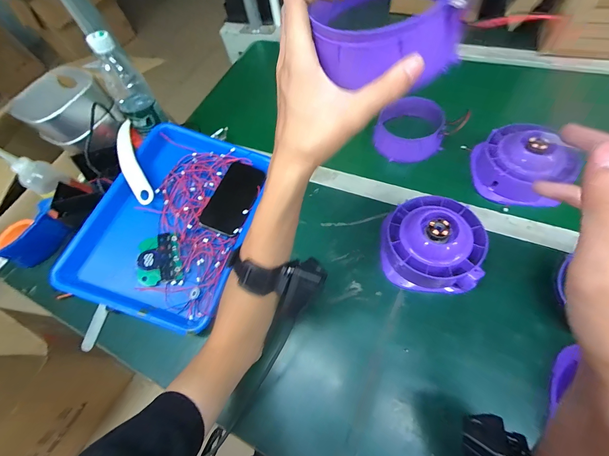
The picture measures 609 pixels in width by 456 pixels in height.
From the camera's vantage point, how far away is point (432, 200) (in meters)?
0.410

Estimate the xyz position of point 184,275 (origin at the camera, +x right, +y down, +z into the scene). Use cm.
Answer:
(-19.4, 7.7, 44.4)

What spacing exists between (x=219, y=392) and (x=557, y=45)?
86.1cm

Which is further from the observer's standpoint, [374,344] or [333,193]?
[333,193]

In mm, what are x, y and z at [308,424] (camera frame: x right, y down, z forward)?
(5, 246, 343)

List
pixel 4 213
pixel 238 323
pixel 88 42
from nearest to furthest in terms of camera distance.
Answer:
pixel 238 323
pixel 88 42
pixel 4 213

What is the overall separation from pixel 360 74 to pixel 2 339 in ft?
4.764

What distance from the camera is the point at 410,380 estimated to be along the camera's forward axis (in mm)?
343

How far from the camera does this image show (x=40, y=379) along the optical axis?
716 millimetres

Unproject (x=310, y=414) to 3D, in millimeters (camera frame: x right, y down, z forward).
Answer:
(7, 238, 348)

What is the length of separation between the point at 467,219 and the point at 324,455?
1.164 ft

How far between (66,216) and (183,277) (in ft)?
0.867

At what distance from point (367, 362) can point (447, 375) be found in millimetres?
99

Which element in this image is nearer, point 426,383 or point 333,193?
point 426,383

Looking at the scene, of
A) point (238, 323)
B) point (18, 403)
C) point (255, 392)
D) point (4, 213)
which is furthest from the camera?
point (18, 403)

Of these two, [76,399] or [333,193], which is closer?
[333,193]

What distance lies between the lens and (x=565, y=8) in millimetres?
514

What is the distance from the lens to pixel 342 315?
15.65 inches

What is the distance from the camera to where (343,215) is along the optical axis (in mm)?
483

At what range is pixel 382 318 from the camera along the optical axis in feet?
1.271

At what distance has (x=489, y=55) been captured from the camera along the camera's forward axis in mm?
616

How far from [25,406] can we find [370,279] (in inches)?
35.76

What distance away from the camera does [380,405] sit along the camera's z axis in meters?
0.339
